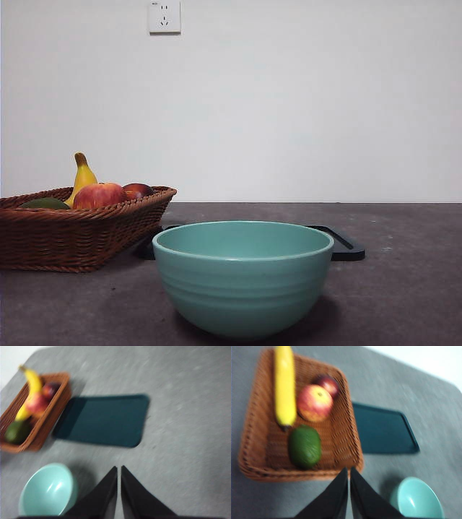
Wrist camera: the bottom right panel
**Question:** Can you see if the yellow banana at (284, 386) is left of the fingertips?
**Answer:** Yes

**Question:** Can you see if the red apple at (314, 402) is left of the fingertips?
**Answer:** Yes

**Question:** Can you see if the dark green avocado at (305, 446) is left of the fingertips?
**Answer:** Yes

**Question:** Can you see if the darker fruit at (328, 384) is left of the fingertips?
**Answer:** Yes

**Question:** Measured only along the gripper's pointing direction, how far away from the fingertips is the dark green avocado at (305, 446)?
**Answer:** About 5.5 in along the axis.

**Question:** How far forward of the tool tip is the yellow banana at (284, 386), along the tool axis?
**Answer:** Approx. 9.0 in.

